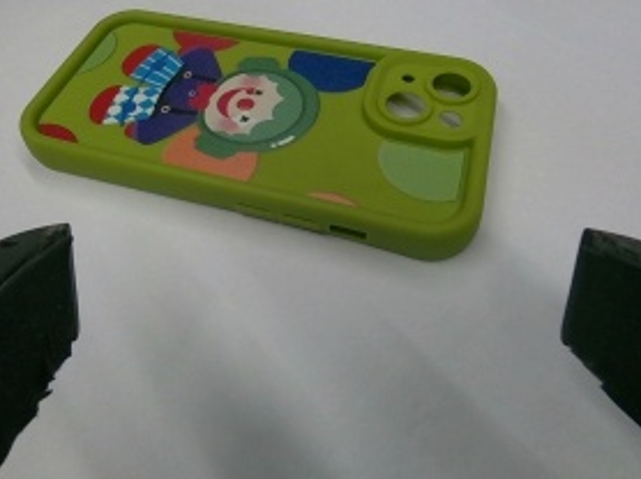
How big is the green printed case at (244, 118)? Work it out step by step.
Actual size ≈ 14.9 cm
Edges: (50, 80), (487, 167)
Apparent size = √((487 - 50)² + (167 - 80)²) = 446 px
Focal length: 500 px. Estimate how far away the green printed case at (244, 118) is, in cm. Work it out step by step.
Distance from the camera = focal length · actual size / apparent size = 500 · 14.9 / 446 = 16.7 cm
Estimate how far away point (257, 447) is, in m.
0.116
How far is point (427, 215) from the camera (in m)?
0.138
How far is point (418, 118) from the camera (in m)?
0.156
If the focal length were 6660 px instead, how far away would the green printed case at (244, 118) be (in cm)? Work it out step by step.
Distance from the camera = focal length · actual size / apparent size = 6660 · 14.9 / 446 = 222.5 cm
